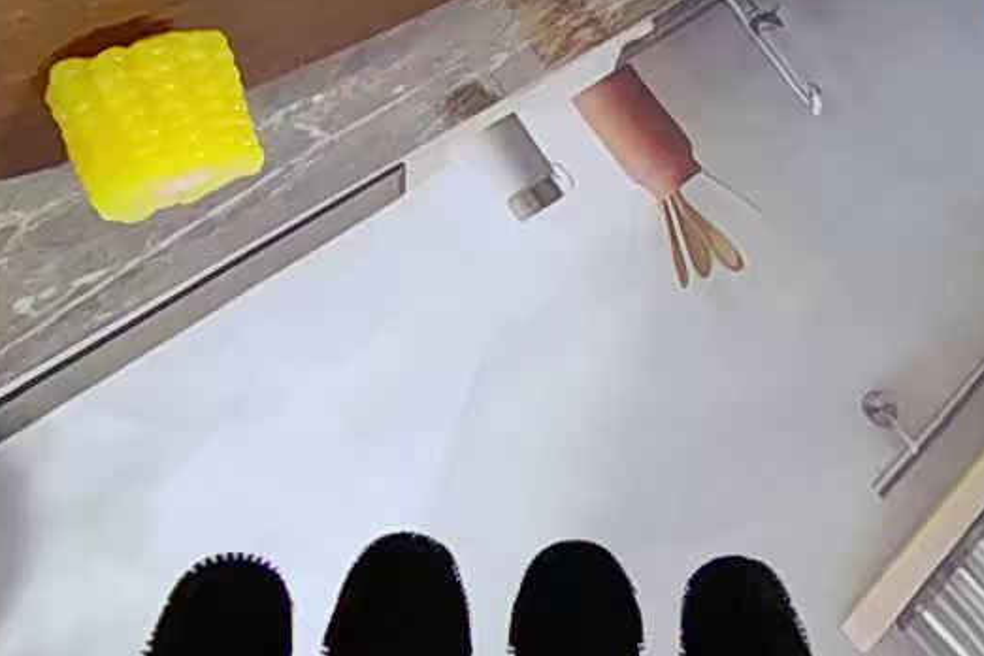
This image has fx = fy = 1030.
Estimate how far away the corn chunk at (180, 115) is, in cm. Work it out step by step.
Physical span ≈ 4.4 cm
Endpoints: (69, 150), (244, 96)
Span in the image = √((244 − 69)² + (150 − 96)²) = 183 px
Distance = focal length × physical span / span in the image = 1030 × 4.4 / 183 = 24.8 cm
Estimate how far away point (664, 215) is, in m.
0.772
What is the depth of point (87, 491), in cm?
56.4
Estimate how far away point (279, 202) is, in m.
0.516
